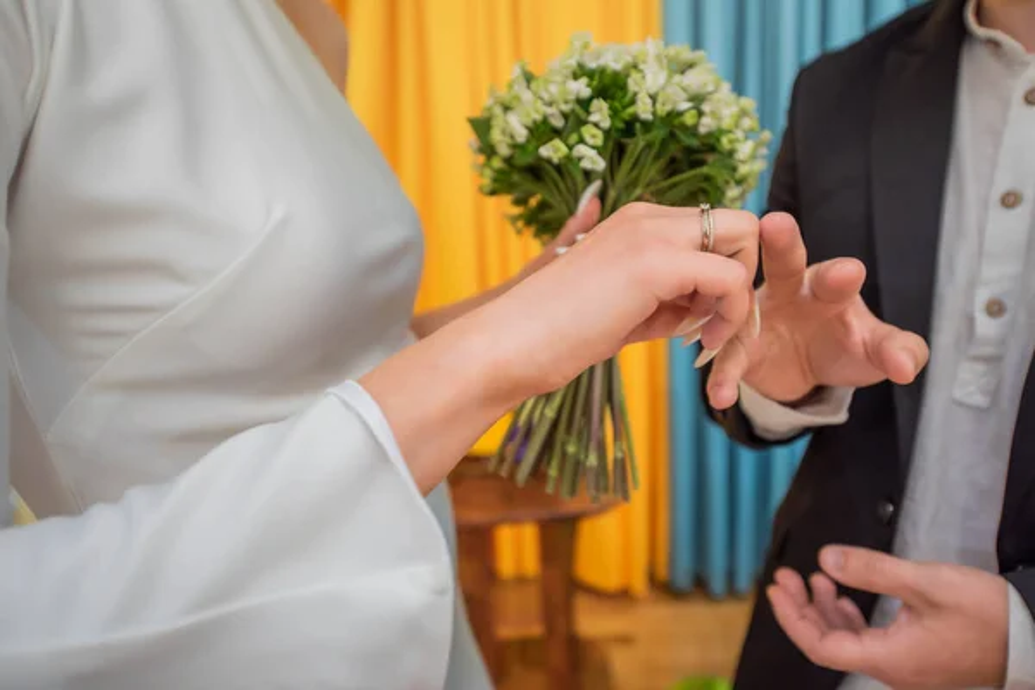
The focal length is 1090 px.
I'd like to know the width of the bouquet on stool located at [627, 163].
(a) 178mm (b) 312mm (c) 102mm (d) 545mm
(a) 178mm
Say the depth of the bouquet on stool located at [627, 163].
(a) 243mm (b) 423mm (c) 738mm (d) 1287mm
(c) 738mm
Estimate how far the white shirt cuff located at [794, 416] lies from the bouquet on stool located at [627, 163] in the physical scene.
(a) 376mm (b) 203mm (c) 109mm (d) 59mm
(b) 203mm
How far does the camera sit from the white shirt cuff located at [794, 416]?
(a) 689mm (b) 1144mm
(a) 689mm
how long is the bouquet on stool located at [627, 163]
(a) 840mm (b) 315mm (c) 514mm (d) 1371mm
(b) 315mm
